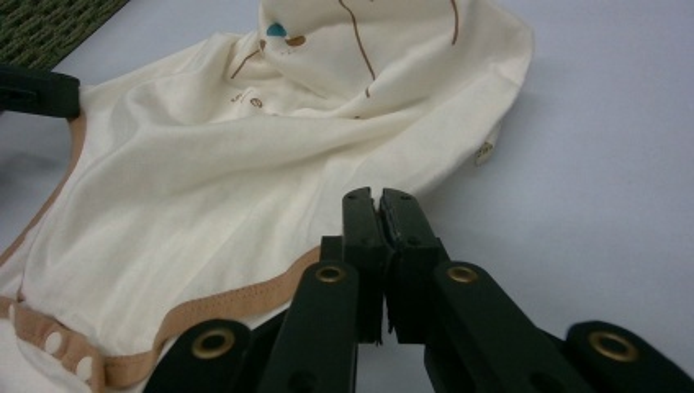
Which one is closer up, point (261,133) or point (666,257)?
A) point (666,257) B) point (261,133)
A)

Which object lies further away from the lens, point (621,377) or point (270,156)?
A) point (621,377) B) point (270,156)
B)

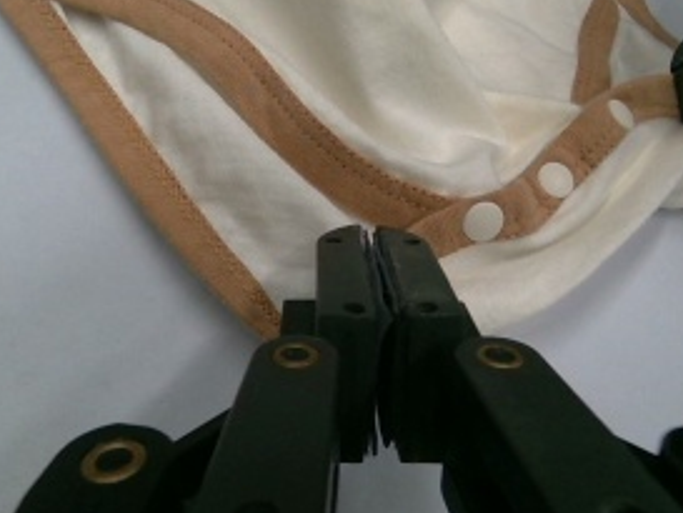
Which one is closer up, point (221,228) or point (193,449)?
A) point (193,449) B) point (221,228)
A)

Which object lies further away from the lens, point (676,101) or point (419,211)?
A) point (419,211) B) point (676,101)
B)

